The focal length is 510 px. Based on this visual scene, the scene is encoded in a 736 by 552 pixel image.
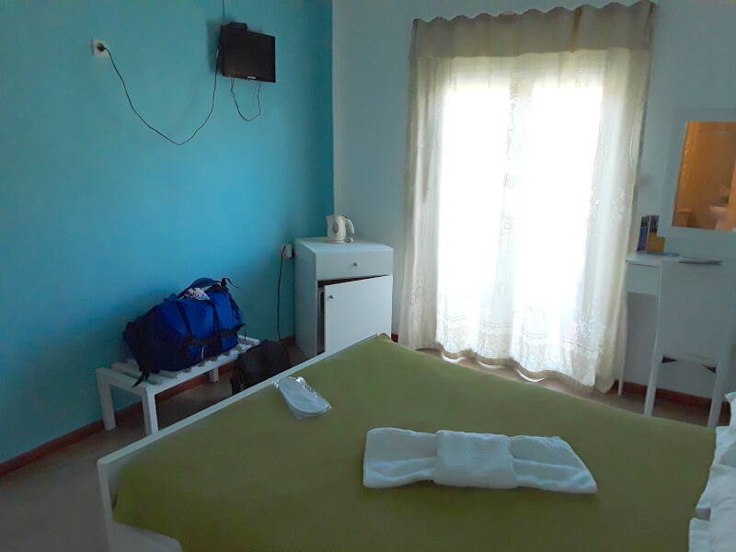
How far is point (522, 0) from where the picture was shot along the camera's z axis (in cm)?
282

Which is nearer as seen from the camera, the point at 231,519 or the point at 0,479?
the point at 231,519

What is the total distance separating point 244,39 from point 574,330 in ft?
8.12

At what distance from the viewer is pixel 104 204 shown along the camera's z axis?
236 centimetres

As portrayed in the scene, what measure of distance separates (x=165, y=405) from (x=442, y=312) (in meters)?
1.76

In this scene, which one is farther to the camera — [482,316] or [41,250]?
[482,316]

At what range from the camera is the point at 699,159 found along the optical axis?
8.64 feet

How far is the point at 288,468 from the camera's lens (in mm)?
1345

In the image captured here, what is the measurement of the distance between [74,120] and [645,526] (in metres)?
2.48

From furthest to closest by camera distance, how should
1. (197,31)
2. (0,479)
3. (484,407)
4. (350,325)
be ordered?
(350,325) > (197,31) > (0,479) > (484,407)

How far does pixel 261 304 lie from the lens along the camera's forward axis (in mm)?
3299

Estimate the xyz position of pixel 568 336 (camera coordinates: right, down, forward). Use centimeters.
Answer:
(117, 35, 300)

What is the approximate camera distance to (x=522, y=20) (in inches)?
110

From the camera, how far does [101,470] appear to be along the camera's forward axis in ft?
4.47

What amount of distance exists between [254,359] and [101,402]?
738mm

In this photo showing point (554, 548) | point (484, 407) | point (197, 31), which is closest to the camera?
point (554, 548)

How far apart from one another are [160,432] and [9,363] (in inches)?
42.2

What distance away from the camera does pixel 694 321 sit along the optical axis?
2436 mm

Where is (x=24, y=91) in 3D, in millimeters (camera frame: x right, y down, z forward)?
(-1362, -731, 2035)

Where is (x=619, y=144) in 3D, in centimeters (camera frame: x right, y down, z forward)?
(132, -69, 270)

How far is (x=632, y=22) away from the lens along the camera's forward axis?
101 inches

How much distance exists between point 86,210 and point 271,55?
1.38m
